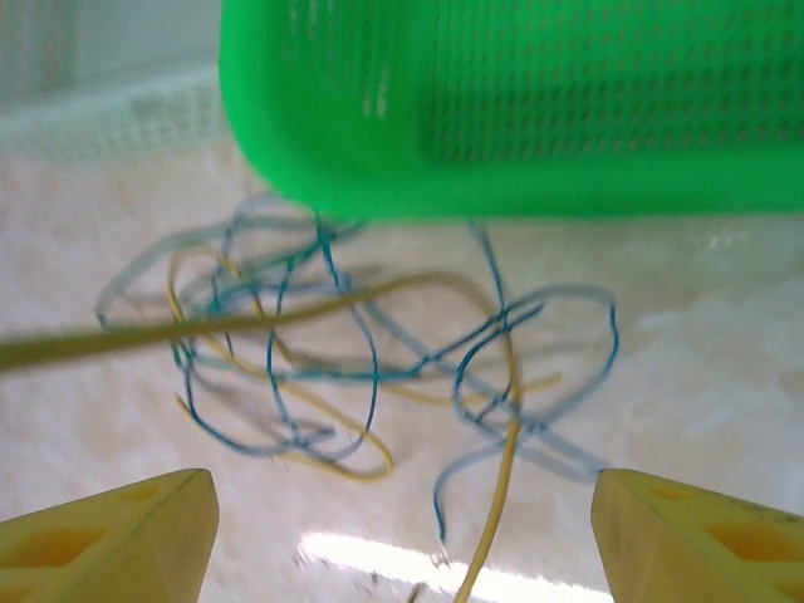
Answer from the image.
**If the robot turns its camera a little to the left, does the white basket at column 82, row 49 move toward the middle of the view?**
yes

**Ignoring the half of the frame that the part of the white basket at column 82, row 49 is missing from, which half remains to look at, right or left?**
left

